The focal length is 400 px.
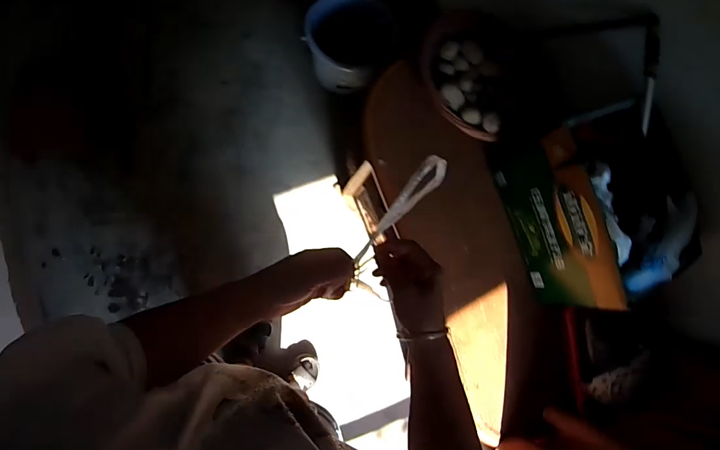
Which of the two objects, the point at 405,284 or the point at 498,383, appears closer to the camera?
the point at 405,284

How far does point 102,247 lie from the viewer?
118.6 cm

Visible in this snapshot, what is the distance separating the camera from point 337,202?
4.452 feet

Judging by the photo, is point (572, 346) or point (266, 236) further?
point (266, 236)

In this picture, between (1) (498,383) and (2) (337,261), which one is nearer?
(2) (337,261)

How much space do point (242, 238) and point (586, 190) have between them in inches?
41.33

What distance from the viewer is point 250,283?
41.6 centimetres

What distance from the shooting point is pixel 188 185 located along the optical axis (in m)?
1.28

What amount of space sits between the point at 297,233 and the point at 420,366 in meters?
0.98

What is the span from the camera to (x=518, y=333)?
91.2cm

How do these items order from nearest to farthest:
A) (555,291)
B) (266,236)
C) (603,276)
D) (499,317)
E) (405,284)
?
(405,284)
(603,276)
(555,291)
(499,317)
(266,236)

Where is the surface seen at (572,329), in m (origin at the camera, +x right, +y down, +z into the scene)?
(0.520, 0.255, 0.851)

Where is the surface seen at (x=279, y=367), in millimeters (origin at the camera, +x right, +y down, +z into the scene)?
(-240, 455, 1201)

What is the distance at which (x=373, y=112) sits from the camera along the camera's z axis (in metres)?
0.90

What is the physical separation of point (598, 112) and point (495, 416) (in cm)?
71.3

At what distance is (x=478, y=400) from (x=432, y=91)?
28.74 inches

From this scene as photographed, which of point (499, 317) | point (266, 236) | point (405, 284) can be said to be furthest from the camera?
point (266, 236)

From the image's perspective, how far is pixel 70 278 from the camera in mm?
1146

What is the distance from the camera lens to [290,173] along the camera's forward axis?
4.497 ft

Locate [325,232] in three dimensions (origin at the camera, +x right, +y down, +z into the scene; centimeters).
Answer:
(-11.7, 2.5, 135.2)

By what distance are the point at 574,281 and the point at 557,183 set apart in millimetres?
207

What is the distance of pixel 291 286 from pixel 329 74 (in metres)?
0.99

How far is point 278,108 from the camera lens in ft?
4.46
